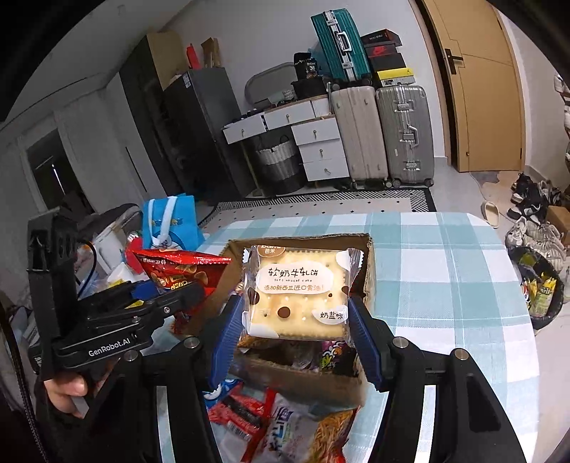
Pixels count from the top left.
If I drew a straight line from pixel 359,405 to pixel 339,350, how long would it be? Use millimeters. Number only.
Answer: 64
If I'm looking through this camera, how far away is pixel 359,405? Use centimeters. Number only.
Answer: 16.2
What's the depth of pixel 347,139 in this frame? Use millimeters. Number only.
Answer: 1687
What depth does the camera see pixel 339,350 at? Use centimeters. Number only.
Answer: 20.2
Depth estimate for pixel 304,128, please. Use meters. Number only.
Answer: 1.803
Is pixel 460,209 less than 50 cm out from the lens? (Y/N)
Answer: N
